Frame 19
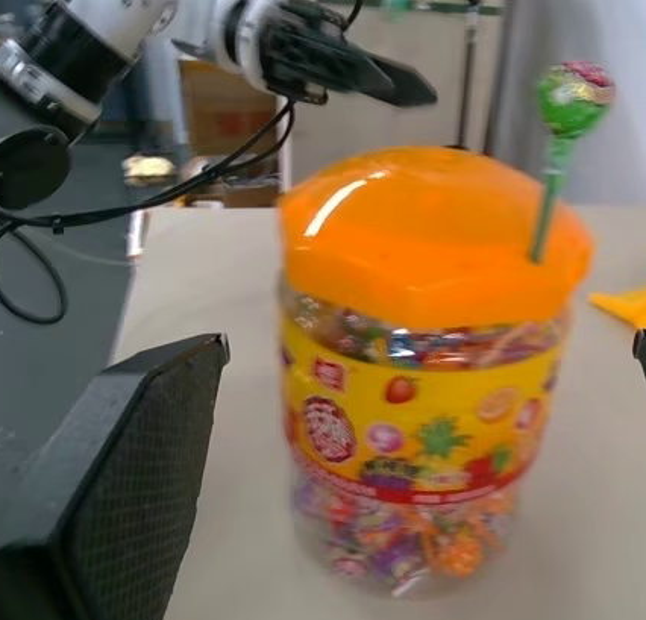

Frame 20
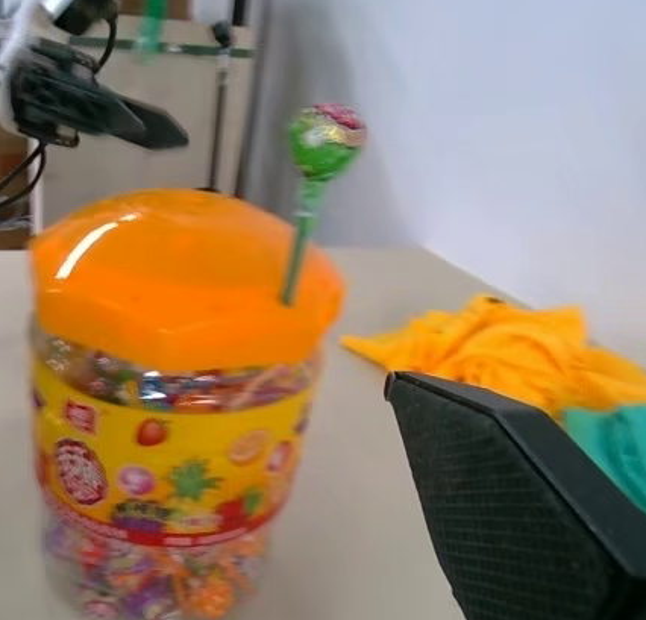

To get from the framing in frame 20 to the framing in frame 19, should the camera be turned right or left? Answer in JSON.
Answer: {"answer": "left"}
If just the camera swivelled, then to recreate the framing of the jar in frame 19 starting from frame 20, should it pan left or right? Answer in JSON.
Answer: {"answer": "left"}
